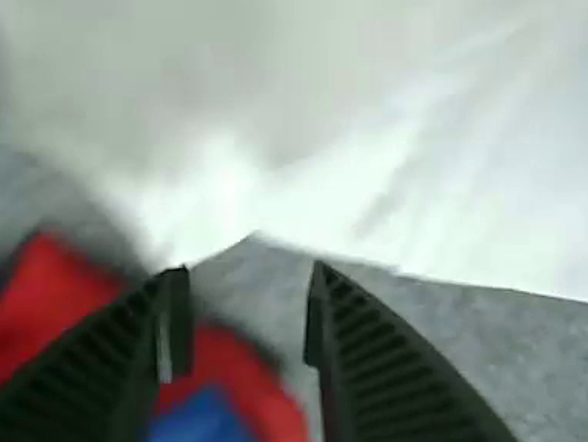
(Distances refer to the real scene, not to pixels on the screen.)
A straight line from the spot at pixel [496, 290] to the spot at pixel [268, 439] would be 2.8 inches long.
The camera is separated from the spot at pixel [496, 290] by 7.4 inches.
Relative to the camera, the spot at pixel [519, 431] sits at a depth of 8.2 inches.
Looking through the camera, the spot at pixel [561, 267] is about 7.3 inches away.
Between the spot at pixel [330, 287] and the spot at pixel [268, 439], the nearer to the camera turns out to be the spot at pixel [330, 287].
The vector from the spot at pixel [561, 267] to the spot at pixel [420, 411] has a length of 4.2 inches.
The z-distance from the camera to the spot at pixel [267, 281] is 7.4 inches.
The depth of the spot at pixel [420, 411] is 3.7 inches.
